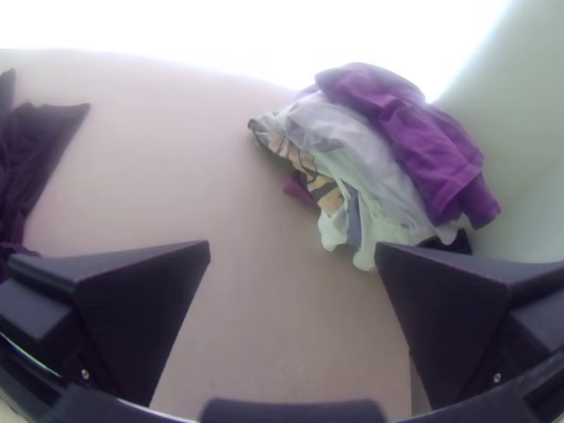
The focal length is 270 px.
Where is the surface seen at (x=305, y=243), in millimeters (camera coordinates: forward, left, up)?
(353, -31, -42)

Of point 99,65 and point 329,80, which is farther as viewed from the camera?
point 99,65

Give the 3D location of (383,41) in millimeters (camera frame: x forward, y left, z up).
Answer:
(608, -285, 471)

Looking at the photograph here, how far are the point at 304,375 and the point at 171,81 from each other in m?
0.530

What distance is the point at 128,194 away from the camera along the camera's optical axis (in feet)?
1.025

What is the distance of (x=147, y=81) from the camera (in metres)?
0.433

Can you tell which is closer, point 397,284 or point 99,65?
point 397,284

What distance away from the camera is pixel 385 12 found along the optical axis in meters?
0.531

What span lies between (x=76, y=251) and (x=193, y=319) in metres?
0.164

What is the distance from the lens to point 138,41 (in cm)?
50.0

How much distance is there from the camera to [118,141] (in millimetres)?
348

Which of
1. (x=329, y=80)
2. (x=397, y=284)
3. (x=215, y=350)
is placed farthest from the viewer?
(x=329, y=80)

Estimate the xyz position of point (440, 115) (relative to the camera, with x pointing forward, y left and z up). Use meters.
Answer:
(0.304, -0.217, 0.126)

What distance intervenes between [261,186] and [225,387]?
0.267 meters

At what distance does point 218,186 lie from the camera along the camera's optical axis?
36.1cm

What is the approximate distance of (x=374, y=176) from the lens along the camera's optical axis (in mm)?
285

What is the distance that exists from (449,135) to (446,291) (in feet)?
1.000

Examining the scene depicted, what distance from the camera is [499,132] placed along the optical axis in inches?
23.98

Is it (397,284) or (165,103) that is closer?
(397,284)

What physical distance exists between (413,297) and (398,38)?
77.5 centimetres

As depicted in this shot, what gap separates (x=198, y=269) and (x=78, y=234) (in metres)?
0.274

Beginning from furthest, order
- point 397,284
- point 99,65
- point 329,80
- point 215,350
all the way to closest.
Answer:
point 99,65, point 329,80, point 215,350, point 397,284

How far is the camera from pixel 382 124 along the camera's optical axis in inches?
11.14
